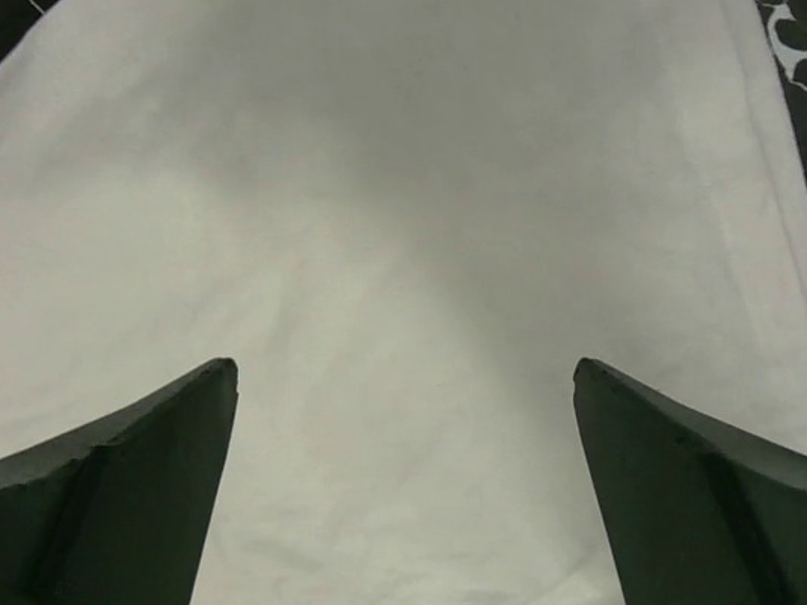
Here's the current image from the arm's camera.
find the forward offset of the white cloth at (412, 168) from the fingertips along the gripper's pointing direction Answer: ~9.3 centimetres
